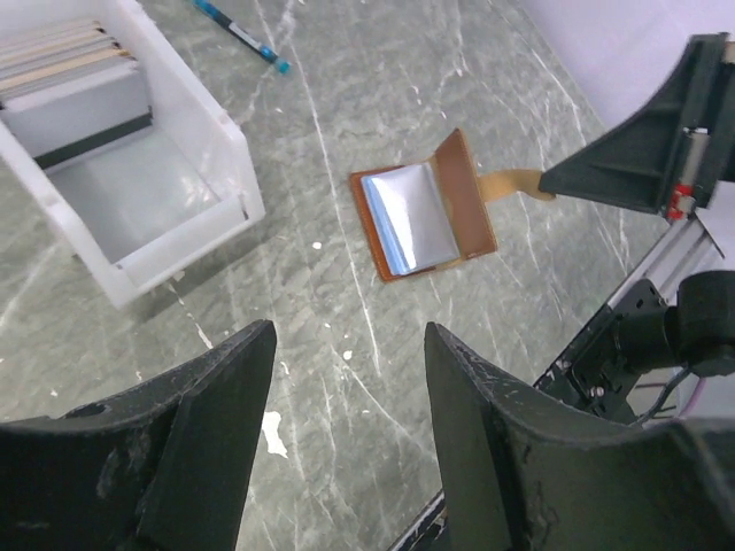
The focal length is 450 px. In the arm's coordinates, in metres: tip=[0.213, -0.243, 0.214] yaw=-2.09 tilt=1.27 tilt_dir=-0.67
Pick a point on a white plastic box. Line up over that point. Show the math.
White plastic box: pixel (141, 207)
Where the gripper would land: (248, 395)
Gap right in the image ≈ -0.092 m
Gap up in the image ≈ 0.128 m
Image right, in the arm's axes = (cos(yaw), sin(yaw)) = (cos(-2.09), sin(-2.09)) = (-0.496, -0.868)
Image up, in the arm's axes = (-sin(yaw), cos(yaw)) = (0.868, -0.496)
Move = gap right · image right + gap up · image up = -0.092 · (-0.496, -0.868) + 0.128 · (0.868, -0.496) = (0.157, 0.016) m
New position = tip + move = (0.213, -0.243) + (0.157, 0.016) = (0.370, -0.227) m
Distance to move = √(0.157² + 0.016²) = 0.158 m
Lined up before moving (within 0.02 m)? 0.158 ≥ 0.02, so no
